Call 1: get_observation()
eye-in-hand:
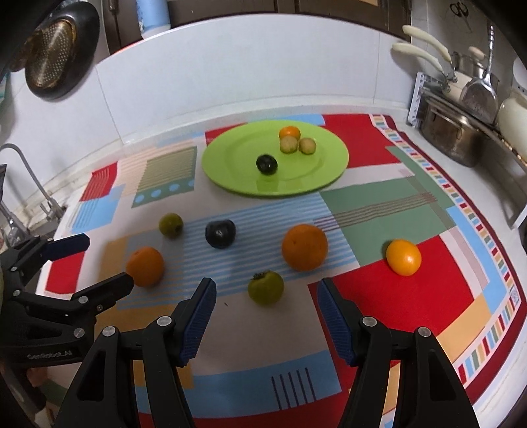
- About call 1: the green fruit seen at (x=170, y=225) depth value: 19.9 centimeters.
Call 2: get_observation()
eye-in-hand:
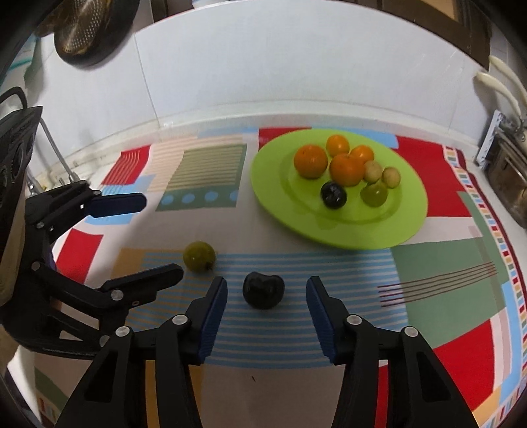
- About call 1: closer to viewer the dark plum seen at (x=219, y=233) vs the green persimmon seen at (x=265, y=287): The green persimmon.
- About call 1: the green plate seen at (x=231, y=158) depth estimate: 29.3 centimeters.
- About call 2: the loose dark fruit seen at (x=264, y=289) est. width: 3.0 centimeters.
